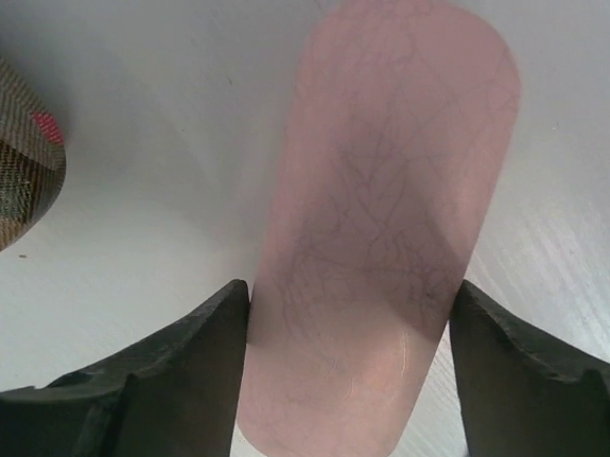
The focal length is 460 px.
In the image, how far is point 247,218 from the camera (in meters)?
0.162

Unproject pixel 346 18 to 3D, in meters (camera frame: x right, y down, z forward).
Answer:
(0.011, -0.054, 0.118)

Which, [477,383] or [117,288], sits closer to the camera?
[477,383]

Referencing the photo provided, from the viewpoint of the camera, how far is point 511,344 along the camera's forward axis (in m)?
0.087

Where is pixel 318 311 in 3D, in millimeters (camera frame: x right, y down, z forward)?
(4, 24, 134)

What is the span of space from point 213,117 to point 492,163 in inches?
3.46

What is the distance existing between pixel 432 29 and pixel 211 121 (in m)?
0.074

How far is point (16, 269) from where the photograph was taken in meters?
0.174

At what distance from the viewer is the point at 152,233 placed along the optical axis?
16.6cm

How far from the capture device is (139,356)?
0.088 metres

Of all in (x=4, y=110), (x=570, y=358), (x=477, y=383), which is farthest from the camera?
(x=4, y=110)

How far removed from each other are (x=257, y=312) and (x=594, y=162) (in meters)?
0.124

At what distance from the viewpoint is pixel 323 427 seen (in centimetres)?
14.9

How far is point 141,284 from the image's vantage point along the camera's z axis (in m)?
0.174

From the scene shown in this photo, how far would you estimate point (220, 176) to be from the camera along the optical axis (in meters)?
0.157

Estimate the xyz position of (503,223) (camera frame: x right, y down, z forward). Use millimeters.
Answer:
(71, -2, 157)

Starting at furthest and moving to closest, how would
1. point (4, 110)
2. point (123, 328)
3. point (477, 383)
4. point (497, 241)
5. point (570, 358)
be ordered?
point (123, 328) > point (497, 241) > point (4, 110) > point (477, 383) > point (570, 358)

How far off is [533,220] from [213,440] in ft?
0.412

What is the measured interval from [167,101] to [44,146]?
3.7 centimetres

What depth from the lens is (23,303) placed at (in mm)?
179

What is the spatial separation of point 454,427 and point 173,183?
0.505 feet

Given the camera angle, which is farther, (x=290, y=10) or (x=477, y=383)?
(x=290, y=10)

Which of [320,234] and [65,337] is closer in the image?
[320,234]
